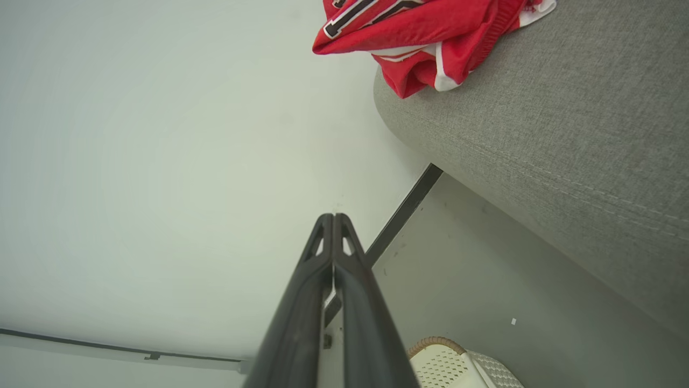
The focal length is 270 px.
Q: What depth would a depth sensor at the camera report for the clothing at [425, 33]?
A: 6.7 in
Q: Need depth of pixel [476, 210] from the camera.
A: 21.8 in
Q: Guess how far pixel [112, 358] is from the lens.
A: 25.7 in
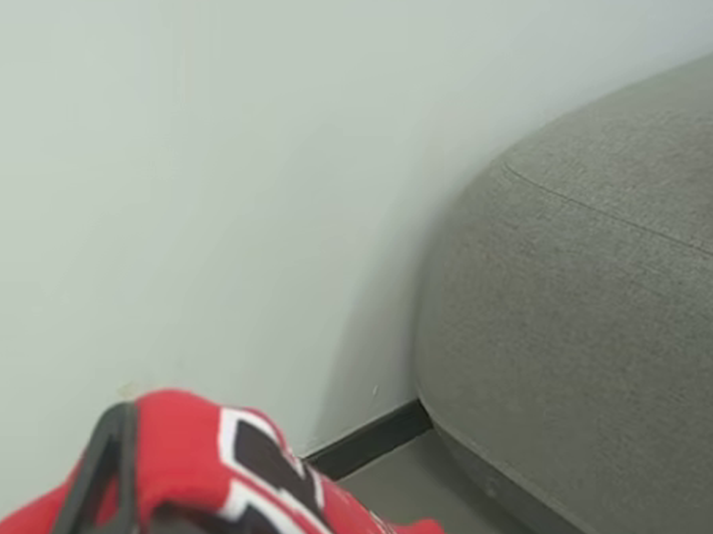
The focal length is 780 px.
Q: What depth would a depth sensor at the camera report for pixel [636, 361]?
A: 20.0 in
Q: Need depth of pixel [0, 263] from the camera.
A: 16.5 in
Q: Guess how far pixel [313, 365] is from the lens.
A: 25.6 in
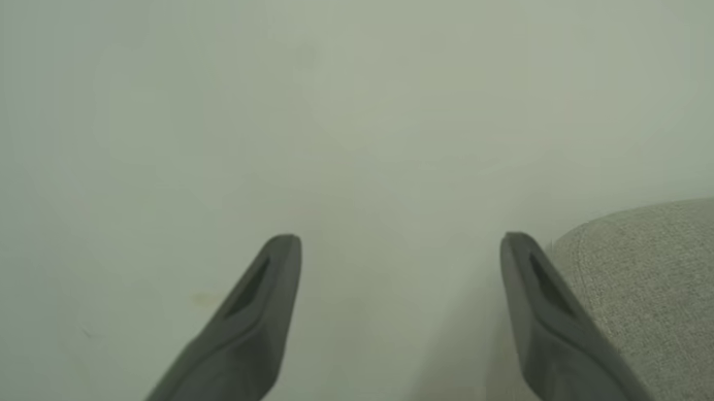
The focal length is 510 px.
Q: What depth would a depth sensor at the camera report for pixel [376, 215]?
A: 14.0 in
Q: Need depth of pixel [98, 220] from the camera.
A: 15.7 in
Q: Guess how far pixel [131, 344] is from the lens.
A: 18.4 in
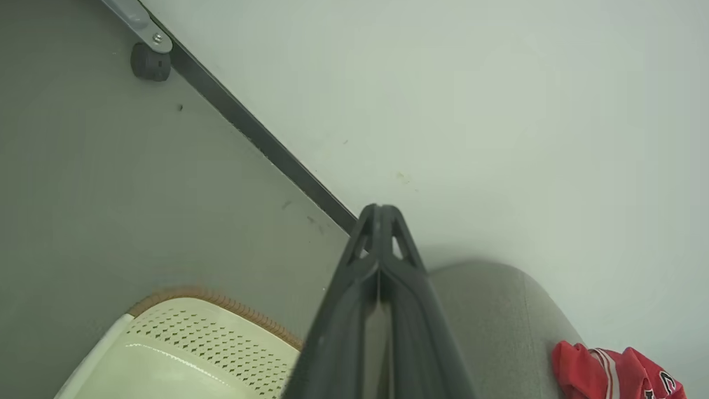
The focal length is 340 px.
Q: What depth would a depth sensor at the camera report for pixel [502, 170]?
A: 22.8 in
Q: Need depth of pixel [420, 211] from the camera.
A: 27.2 in
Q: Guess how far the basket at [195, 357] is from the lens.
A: 16.0 in
